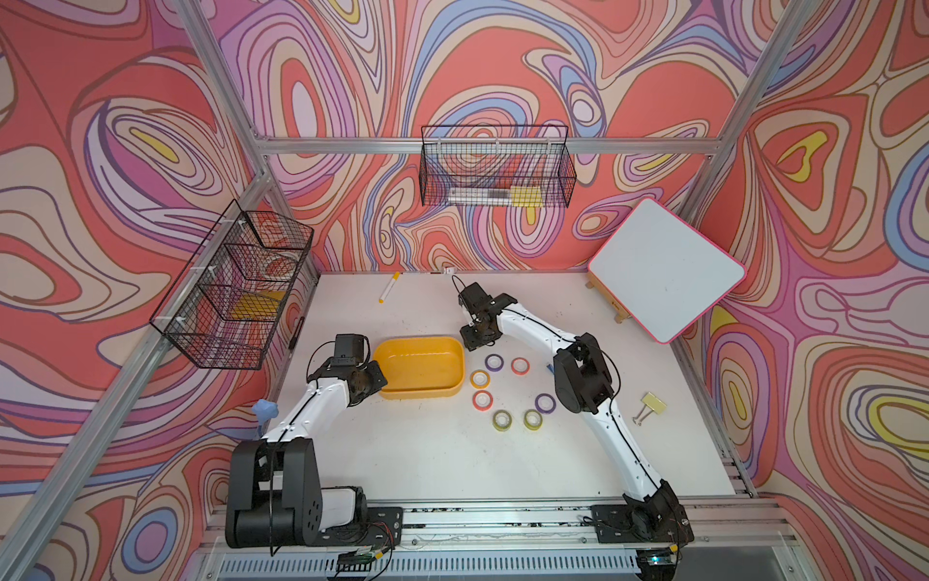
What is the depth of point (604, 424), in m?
0.650
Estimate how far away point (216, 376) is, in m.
0.796
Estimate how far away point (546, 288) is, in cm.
118.5
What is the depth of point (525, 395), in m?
0.940
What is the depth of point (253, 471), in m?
0.424
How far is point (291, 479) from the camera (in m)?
0.423
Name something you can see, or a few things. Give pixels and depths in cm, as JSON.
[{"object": "blue cloth", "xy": [265, 410], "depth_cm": 67.0}, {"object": "orange tape roll", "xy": [480, 378], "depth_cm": 97.2}, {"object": "yellow item in left basket", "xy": [258, 304], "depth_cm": 72.5}]
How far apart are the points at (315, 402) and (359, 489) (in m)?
0.247
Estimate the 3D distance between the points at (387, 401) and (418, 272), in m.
0.490
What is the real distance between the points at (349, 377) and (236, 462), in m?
0.228
